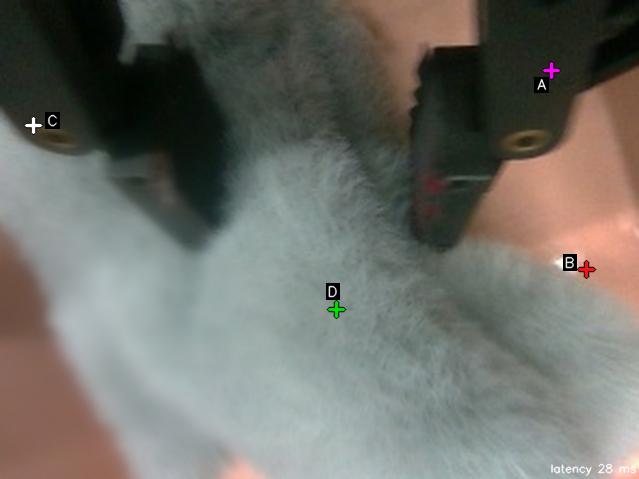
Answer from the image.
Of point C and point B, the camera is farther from point B.
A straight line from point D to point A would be 5.4 cm long.
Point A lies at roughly 5.3 cm from the camera.
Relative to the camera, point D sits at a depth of 8.8 cm.
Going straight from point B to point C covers 14.0 cm.
